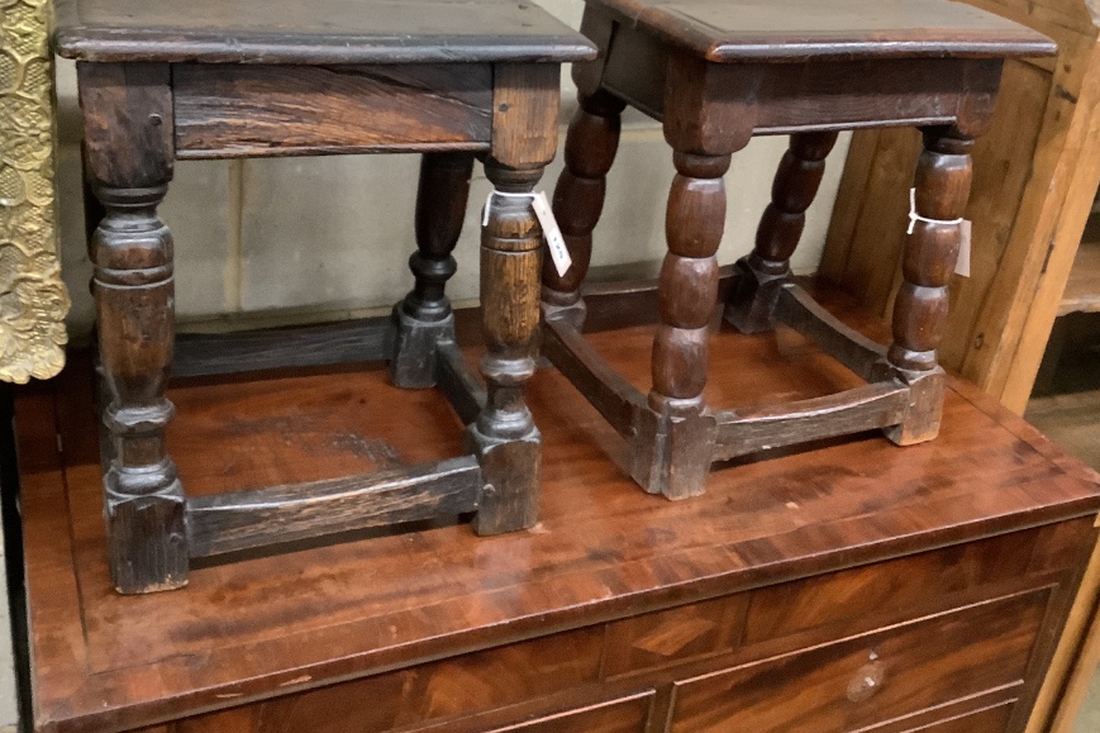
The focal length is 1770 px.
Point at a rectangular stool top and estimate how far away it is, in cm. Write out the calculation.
Location: (299, 17)
Endpoints: (53, 0), (590, 43)
Size in pixels = √((590 - 53)² + (43 - 0)²) = 539 px
True size ≈ 45.9 cm
Distance = focal length × true size / size in pixels = 1770 × 45.9 / 539 = 150.7 cm
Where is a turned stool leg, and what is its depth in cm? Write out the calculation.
Location: (137, 389)
Endpoints: (129, 190), (148, 590)
Size in pixels = √((148 - 129)² + (590 - 190)²) = 400 px
True size ≈ 33.9 cm
Distance = focal length × true size / size in pixels = 1770 × 33.9 / 400 = 150.0 cm
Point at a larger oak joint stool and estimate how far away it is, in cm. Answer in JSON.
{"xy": [308, 104], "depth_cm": 146.1}
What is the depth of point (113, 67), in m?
1.400
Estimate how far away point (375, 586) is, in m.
1.598
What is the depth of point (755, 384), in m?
1.994
